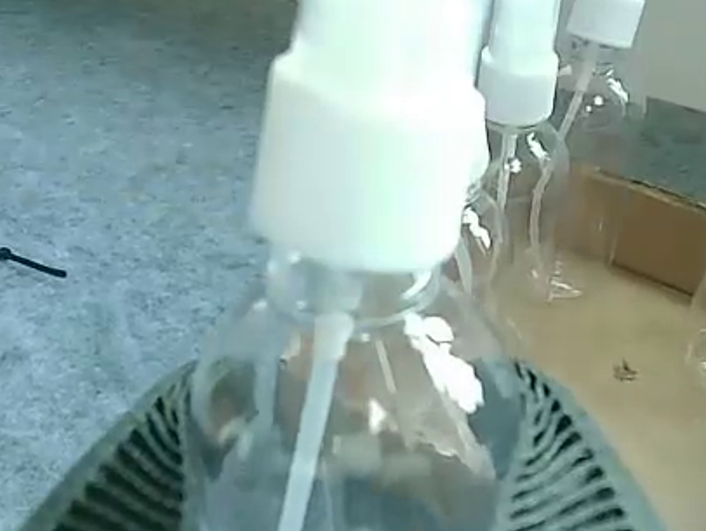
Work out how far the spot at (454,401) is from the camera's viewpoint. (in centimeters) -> 9.6 cm from the camera.
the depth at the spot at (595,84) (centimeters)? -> It's about 26.0 cm away.
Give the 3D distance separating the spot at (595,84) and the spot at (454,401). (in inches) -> Best guess: 7.7 in.
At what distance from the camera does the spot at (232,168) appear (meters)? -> Close to 0.393 m.
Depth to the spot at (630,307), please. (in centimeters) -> Roughly 30.8 cm.
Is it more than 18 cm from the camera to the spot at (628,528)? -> no
